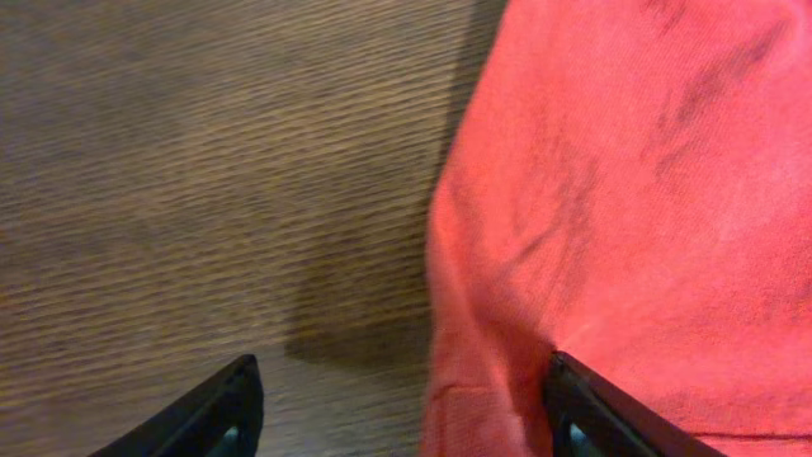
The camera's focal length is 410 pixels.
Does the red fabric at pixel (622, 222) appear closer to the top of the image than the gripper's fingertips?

yes

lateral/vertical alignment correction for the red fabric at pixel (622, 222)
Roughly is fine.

right 54 mm, up 29 mm

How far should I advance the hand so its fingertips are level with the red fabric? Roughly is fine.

around 21 mm

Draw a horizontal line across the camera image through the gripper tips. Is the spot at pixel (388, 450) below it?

yes

